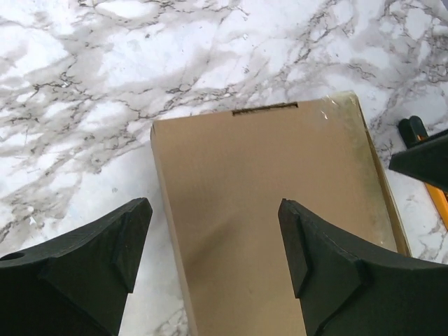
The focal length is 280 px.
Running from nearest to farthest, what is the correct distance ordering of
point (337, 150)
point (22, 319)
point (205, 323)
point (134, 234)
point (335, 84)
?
point (22, 319), point (134, 234), point (205, 323), point (337, 150), point (335, 84)

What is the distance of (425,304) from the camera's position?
1.83 inches

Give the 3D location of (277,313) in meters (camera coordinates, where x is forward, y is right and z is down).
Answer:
(0.199, 0.037, 0.104)

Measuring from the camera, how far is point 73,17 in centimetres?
24.9

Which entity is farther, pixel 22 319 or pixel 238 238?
pixel 238 238

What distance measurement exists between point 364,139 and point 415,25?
0.265 metres

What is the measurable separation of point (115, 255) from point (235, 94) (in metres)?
0.218

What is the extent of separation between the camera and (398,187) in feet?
1.083

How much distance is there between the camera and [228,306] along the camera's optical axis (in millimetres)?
190

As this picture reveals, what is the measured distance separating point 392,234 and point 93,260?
243 millimetres

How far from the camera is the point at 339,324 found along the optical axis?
0.249 ft

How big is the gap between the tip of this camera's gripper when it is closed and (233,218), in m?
0.054

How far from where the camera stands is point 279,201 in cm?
21.2

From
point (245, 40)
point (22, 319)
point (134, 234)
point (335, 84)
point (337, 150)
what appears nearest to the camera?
point (22, 319)

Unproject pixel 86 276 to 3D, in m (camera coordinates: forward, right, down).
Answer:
(0.083, -0.043, 0.032)

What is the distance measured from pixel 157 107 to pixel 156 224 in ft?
0.357

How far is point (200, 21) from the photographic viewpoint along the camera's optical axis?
28.5 cm

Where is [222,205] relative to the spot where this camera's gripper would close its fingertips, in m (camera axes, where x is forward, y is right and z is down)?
(0.050, 0.004, 0.006)

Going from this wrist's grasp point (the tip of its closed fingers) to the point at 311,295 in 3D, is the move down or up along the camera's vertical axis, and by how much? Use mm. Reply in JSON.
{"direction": "down", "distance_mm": 25}

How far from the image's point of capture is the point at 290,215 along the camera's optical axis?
0.127m

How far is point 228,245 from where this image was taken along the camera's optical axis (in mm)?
196

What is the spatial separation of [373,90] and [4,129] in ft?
1.278

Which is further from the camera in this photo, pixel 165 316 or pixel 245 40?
pixel 245 40

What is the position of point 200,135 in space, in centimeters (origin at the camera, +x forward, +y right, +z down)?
(20.2, -1.9, -2.6)

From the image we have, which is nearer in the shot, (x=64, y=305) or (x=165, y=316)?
(x=64, y=305)

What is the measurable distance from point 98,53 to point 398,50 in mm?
371

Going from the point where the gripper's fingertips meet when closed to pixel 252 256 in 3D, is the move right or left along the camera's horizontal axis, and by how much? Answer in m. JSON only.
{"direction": "right", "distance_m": 0.025}
